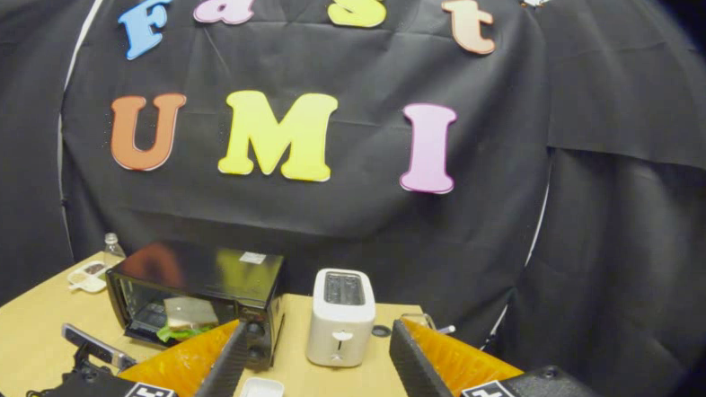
Tell me how far into the scene the spot at pixel (277, 156) sits, measured from the camera. (Unit: millimetres) Reply in plain English.
From where the picture was taken, the spot at pixel (277, 156) is about 824 millimetres away.
Where along the depth axis is the spot at pixel (88, 242), counting from the camera? (Unit: millimetres) Reply in plain English.
From the lens, the spot at pixel (88, 242) is about 766 millimetres away.
How far from the spot at pixel (277, 156) is the spot at pixel (88, 242)? (Unit: millimetres) Reply in plain English.
The spot at pixel (88, 242) and the spot at pixel (277, 156) are 883 millimetres apart.
The spot at pixel (281, 176) is how far from the spot at pixel (461, 73)? (Unit: millimetres) Reply in plain English.
The vector from the spot at pixel (461, 73) to the spot at pixel (281, 176) has a length of 688 millimetres.
Estimate how far from the lens the spot at pixel (343, 213) is. (Unit: millimetres) Reply in plain English.
From the lens, the spot at pixel (343, 213) is about 830 millimetres away.
